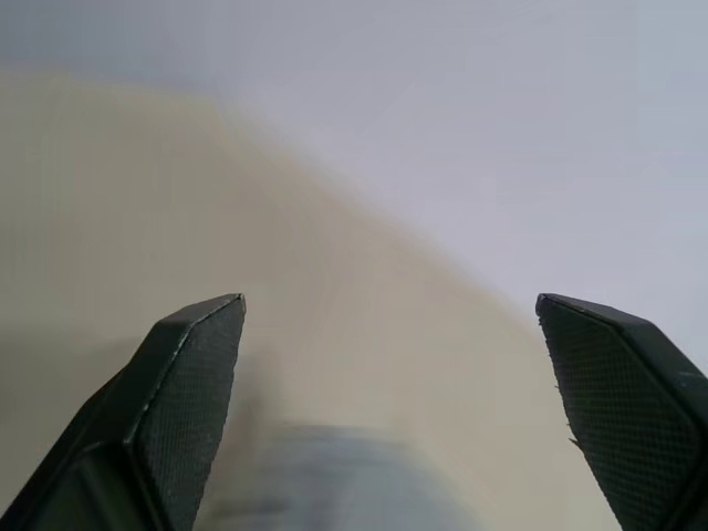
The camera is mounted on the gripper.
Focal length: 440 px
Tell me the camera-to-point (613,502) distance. ~74 millimeters.
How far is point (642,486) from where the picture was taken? ~66 millimeters.
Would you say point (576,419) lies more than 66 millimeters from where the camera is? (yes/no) Yes.
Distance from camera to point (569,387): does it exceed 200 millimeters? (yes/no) No.
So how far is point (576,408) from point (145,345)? ~81 millimeters.
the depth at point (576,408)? ~85 millimeters.
